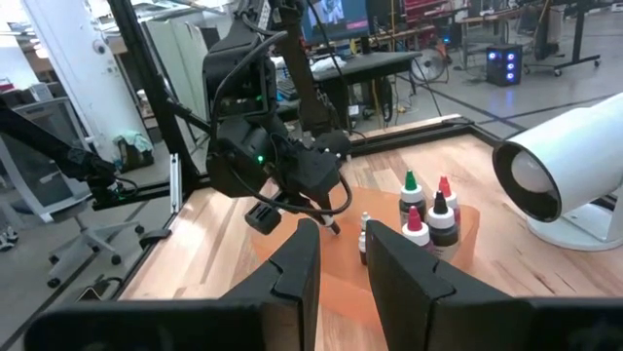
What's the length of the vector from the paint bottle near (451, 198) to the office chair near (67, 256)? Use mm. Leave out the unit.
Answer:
2707
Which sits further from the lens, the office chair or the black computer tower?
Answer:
black computer tower
